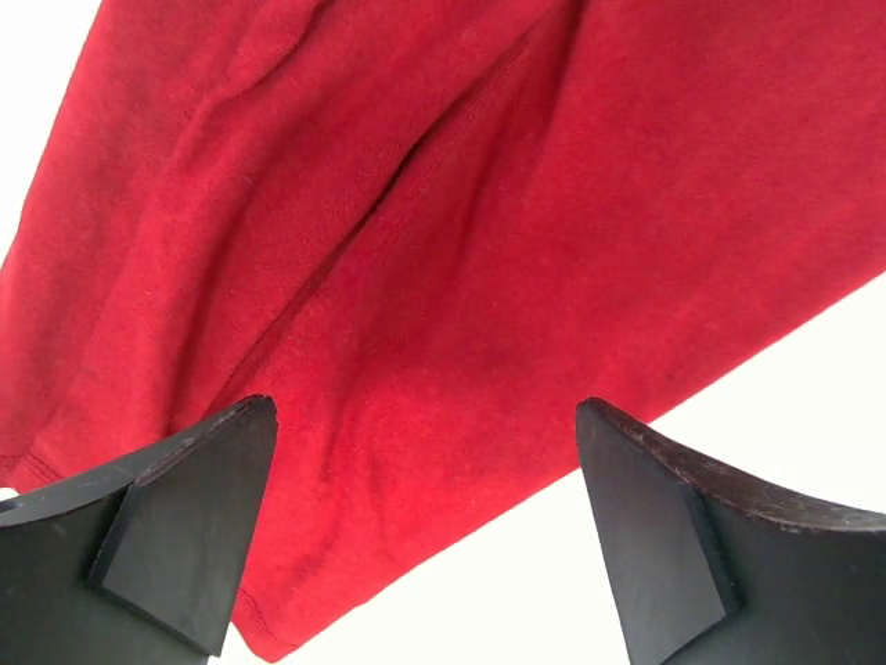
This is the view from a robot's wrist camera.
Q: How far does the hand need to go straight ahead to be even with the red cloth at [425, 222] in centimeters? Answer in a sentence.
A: It's 4.4 cm.
